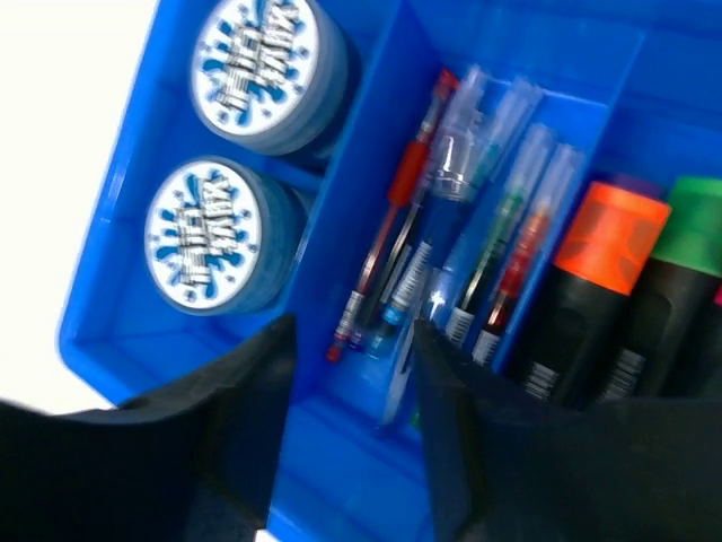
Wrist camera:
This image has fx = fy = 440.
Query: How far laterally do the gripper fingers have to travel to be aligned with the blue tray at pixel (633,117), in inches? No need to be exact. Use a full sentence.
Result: The left-right offset of the blue tray at pixel (633,117) with respect to the end effector is 4 in right.
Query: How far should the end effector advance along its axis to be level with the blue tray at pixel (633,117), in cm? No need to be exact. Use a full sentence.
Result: The approach depth from the fingertips to the blue tray at pixel (633,117) is about 8 cm.
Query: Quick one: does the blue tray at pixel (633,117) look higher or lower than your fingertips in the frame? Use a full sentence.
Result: The blue tray at pixel (633,117) is higher in the frame.
